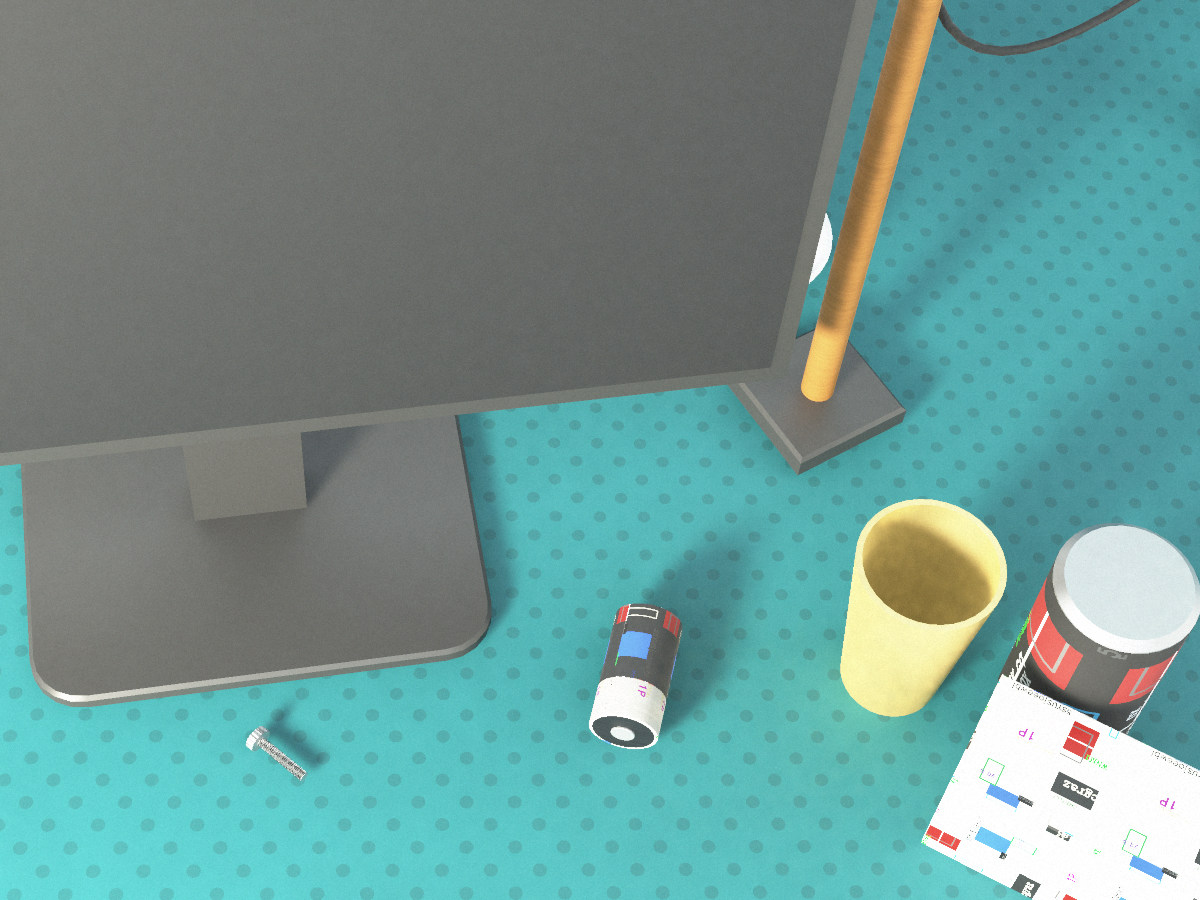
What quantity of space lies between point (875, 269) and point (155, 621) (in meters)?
0.439

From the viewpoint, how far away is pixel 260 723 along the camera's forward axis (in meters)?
1.006

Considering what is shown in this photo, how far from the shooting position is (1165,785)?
0.941 meters

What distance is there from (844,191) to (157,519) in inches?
16.98

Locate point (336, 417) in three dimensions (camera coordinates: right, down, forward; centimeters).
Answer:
(-12.1, -1.5, 98.4)

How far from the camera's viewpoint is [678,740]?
3.332 ft

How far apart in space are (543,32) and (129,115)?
0.516 feet

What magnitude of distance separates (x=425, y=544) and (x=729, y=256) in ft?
0.746

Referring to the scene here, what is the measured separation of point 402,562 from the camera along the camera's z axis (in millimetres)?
1048

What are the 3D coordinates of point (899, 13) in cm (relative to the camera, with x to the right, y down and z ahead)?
(12.4, -18.1, 88.7)

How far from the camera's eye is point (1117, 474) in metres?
1.118

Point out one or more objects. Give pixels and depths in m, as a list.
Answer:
- cup (923,585): 1.019 m
- monitor (364,285): 0.905 m

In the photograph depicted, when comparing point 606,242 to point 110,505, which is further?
point 110,505

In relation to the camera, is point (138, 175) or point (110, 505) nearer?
point (138, 175)

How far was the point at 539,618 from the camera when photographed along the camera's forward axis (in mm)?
1047

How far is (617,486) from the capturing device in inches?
43.01

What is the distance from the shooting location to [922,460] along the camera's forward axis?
1.114 metres

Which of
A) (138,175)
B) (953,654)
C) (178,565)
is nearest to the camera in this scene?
(138,175)
